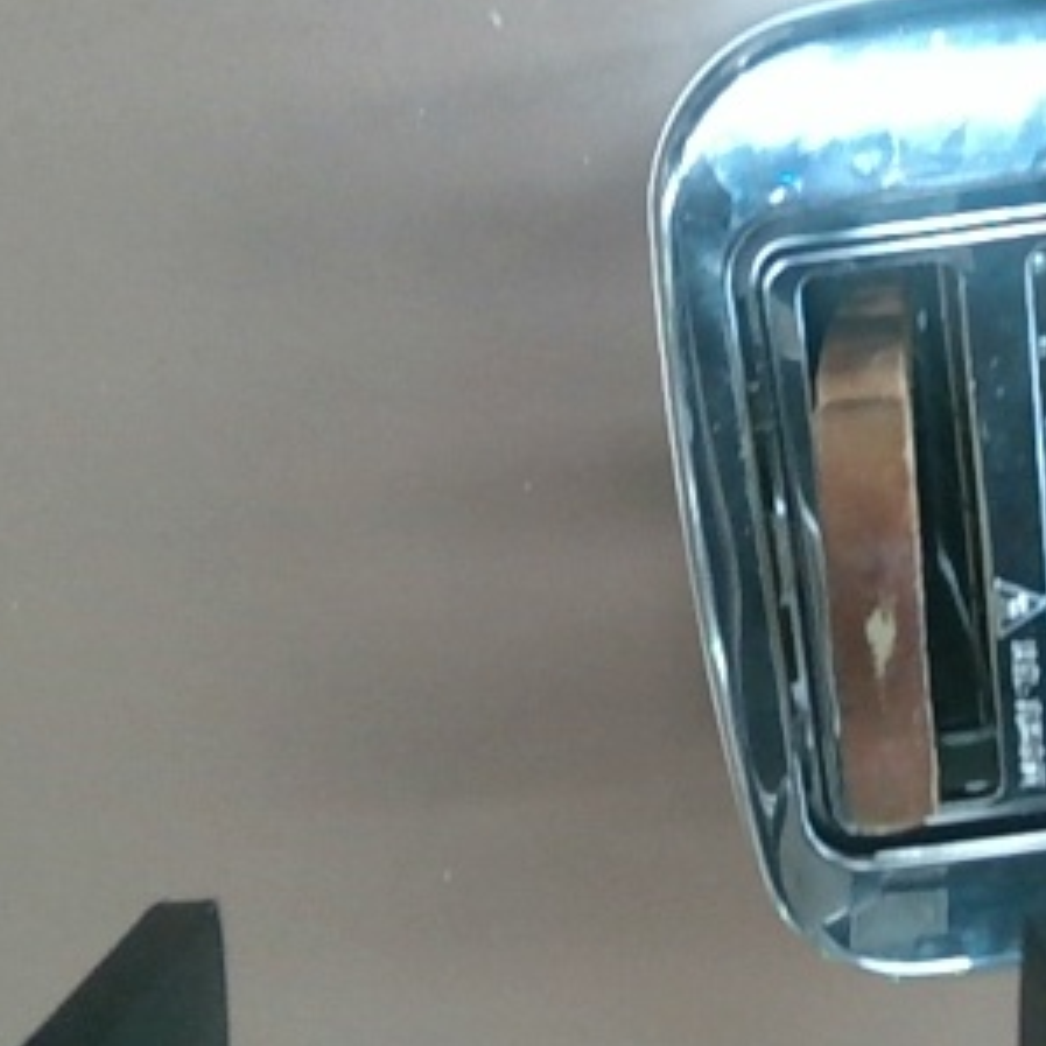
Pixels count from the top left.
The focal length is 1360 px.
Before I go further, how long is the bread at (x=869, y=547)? My estimate is 11.4 cm.
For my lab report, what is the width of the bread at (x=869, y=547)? Looks like 2.0 cm.
